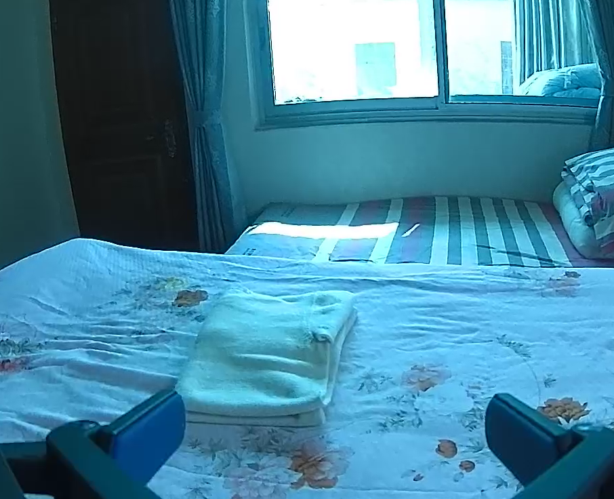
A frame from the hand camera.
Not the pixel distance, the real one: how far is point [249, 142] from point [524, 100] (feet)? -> 4.3
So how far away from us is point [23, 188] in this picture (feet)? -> 8.0
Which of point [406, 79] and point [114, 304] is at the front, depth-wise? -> point [114, 304]
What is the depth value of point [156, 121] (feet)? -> 7.9
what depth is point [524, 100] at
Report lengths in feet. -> 6.9
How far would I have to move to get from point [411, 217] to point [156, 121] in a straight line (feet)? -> 4.4
